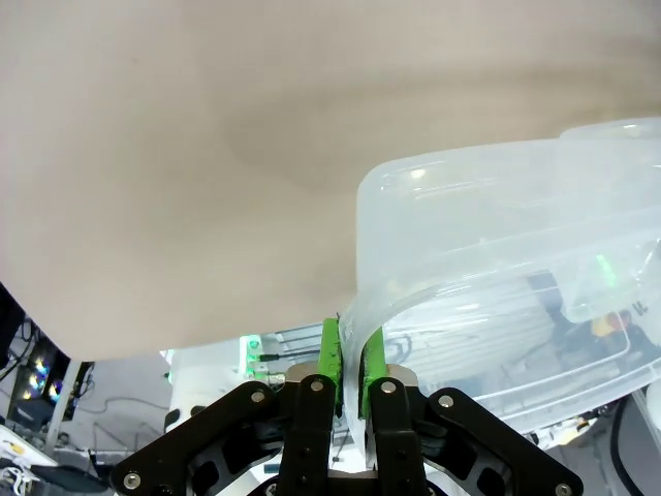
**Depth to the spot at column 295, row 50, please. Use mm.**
Roughly 254 mm.

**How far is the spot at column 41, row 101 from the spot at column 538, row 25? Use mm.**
It's about 441 mm.

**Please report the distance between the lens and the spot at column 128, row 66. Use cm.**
The depth is 24.3 cm.

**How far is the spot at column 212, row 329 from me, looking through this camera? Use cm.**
Maybe 44.2 cm.

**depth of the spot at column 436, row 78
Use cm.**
It's about 27.5 cm away.

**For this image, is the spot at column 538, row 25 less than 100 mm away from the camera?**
no

